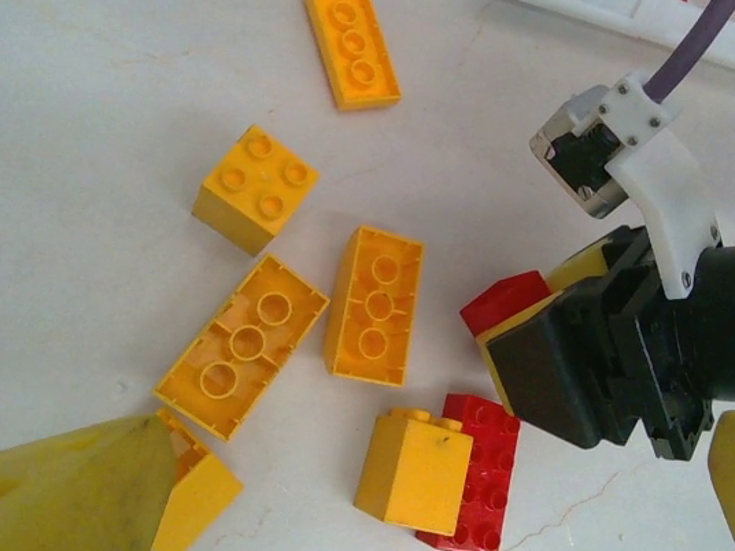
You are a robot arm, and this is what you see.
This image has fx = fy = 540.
What is the depth value of the yellow lego at [346, 29]? Measure in cm. A rough figure will do.
27

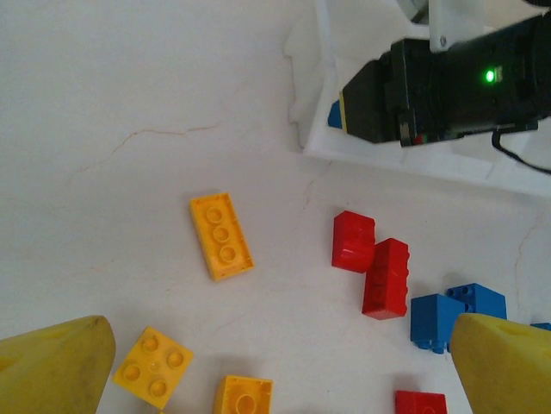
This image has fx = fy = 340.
What is the depth value of the square yellow brick at [153, 366]? Measure in cm. A rough figure will do.
18

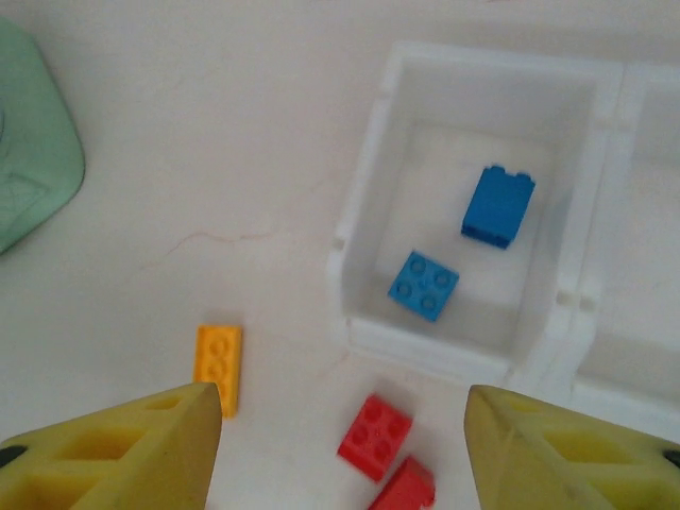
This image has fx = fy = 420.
What is the depth value of the blue lego brick at [423, 286]? Measure in cm. A rough figure will do.
25

